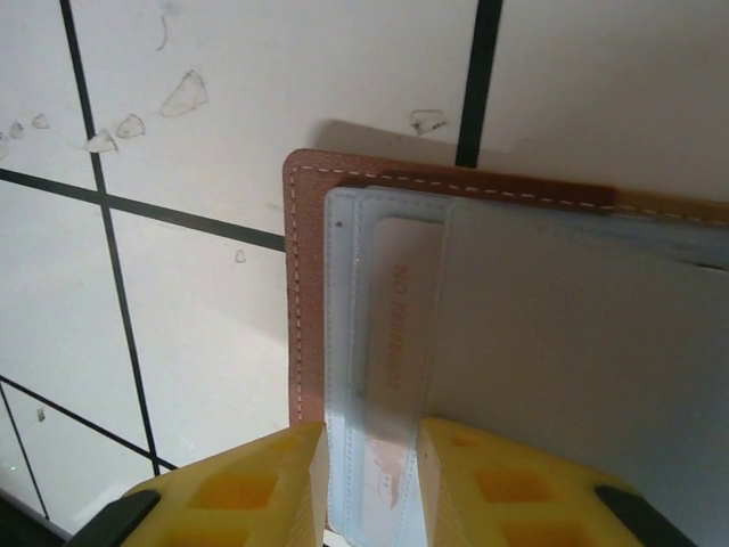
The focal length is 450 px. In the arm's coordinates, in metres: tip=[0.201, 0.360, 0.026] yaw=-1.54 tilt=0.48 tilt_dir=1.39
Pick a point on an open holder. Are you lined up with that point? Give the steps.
Open holder: at (304, 285)
Spot straight below the gripper: (383, 431)
Error right in the image ≈ -0.018 m
Error up in the image ≈ 0.031 m
Image right, in the arm's axes = (cos(yaw), sin(yaw)) = (cos(-1.54), sin(-1.54)) = (0.031, -1.000)
Image up, in the arm's axes = (-sin(yaw), cos(yaw)) = (1.000, 0.031)
Move = error right × image right + error up × image up = -0.018 × (0.031, -1.000) + 0.031 × (1.000, 0.031) = (0.030, 0.019) m
Goal = tip + move = (0.201, 0.360) + (0.030, 0.019) = (0.231, 0.379) m
Distance to move = √(0.030² + 0.019²) = 0.036 m
Lined up (within 0.02 m)? 0.036 ≥ 0.02, so no
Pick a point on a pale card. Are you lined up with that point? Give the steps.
Pale card: at (399, 331)
Spot straight below the gripper: (383, 431)
Error right in the image ≈ 0.004 m
Error up in the image ≈ 0.026 m
Image right, in the arm's axes = (cos(yaw), sin(yaw)) = (cos(-1.54), sin(-1.54)) = (0.031, -1.000)
Image up, in the arm's axes = (-sin(yaw), cos(yaw)) = (1.000, 0.031)
Move = error right × image right + error up × image up = 0.004 × (0.031, -1.000) + 0.026 × (1.000, 0.031) = (0.026, -0.003) m
Goal = tip + move = (0.201, 0.360) + (0.026, -0.003) = (0.227, 0.357) m
Distance to move = √(0.026² + (-0.003)²) = 0.026 m
Lined up (within 0.02 m)? 0.026 ≥ 0.02, so no
